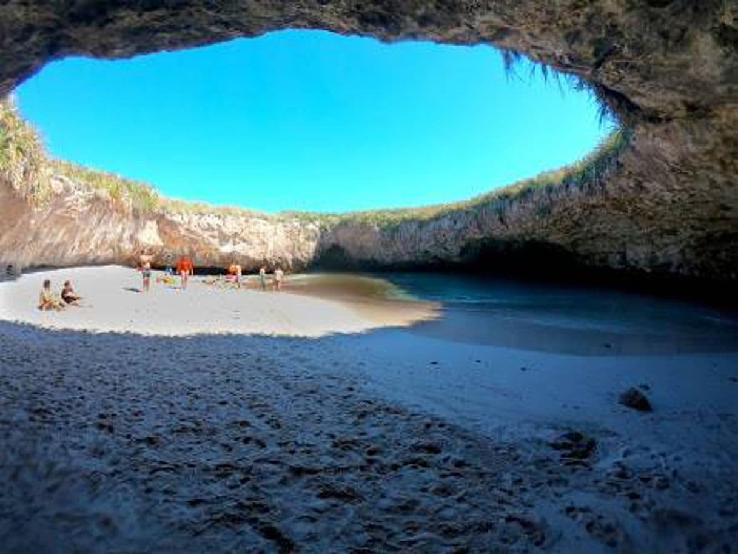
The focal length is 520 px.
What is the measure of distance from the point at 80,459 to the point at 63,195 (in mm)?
18201

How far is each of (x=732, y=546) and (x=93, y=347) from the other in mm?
8428

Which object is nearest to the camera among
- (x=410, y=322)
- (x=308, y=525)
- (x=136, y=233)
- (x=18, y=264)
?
(x=308, y=525)

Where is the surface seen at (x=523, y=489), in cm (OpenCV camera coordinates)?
(110, 151, 368)

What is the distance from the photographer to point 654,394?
6.11m

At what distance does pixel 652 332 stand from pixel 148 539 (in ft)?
36.9

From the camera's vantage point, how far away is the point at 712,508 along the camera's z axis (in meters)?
3.37

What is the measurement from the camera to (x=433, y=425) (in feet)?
16.3

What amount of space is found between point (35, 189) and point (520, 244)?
16.8 metres

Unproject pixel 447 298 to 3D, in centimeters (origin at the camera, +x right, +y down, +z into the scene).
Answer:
(286, 80, 1883)

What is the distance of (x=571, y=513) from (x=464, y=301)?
48.2ft

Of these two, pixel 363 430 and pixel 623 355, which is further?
pixel 623 355

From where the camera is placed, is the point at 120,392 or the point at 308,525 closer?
the point at 308,525

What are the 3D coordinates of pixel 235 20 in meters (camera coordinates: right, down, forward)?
(-1.59, -3.05, 6.16)

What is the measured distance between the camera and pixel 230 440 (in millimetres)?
4503

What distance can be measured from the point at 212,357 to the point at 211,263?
21.3 meters

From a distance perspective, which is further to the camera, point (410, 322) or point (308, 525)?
point (410, 322)

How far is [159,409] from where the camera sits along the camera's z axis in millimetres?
5237

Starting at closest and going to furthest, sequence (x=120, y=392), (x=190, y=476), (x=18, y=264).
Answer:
1. (x=190, y=476)
2. (x=120, y=392)
3. (x=18, y=264)

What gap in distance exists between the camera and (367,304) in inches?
691

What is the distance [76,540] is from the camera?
297cm

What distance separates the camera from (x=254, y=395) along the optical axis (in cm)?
589

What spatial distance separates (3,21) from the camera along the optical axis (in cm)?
528
